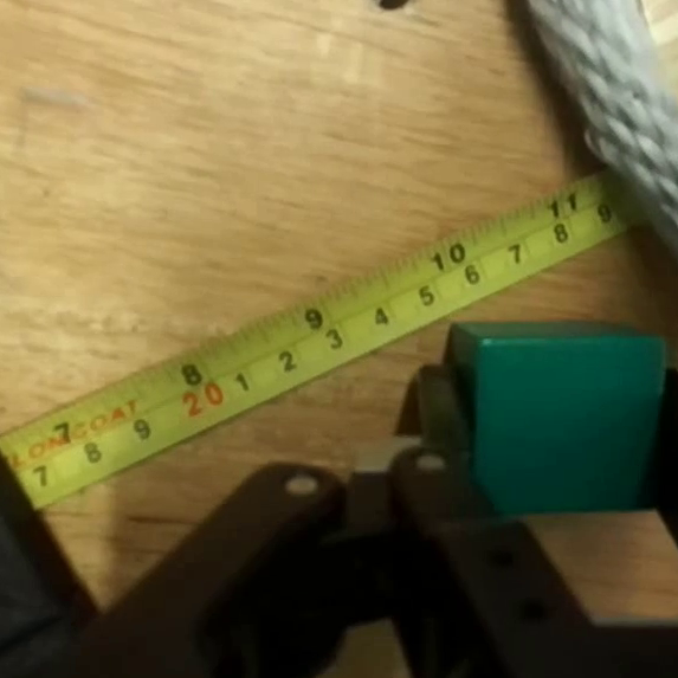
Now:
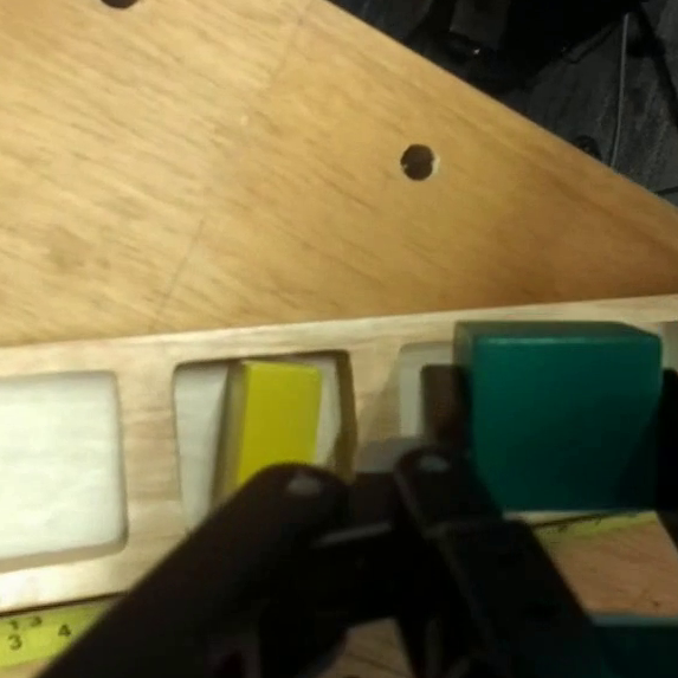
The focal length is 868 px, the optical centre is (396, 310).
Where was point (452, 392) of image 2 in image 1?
on the gripper
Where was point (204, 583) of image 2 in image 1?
on the gripper
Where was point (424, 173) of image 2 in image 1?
out of view
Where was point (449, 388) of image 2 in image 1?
on the gripper
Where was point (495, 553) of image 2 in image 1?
on the gripper
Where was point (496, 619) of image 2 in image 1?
on the gripper
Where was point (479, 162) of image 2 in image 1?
out of view
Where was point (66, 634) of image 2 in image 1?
out of view
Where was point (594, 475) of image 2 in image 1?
moved
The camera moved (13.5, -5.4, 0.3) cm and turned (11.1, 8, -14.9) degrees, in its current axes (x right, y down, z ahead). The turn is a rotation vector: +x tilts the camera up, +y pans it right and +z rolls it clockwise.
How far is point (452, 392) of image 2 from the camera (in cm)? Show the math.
In image 1: it moves with the camera, so can't triangulate
Depth ≈ 15.4 cm
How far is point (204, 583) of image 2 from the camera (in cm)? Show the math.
In image 1: it moves with the camera, so can't triangulate
Depth ≈ 9.9 cm
